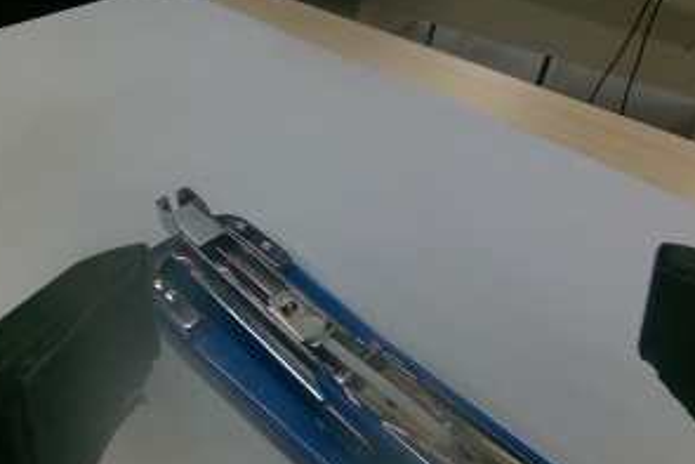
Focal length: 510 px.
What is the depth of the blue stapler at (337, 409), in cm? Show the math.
Real size ≈ 4.7 cm
Opposite edges: (296, 462), (390, 344)
Size in the image = √((390 - 296)² + (462 - 344)²) = 151 px
Depth = focal length · real size / size in the image = 510 · 4.7 / 151 = 15.9 cm
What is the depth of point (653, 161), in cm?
32.8
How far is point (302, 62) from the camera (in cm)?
38.0
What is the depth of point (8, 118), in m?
0.323
